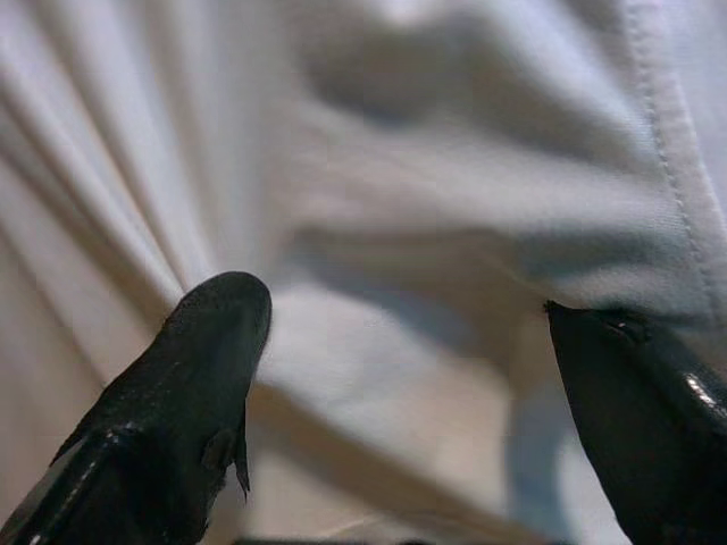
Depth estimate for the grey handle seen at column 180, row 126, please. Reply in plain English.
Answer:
No grey handle in view, so I can't say.
Give a pixel on the white cloth, and its distance along the optical axis in cm.
Answer:
column 432, row 226, 8.6 centimeters
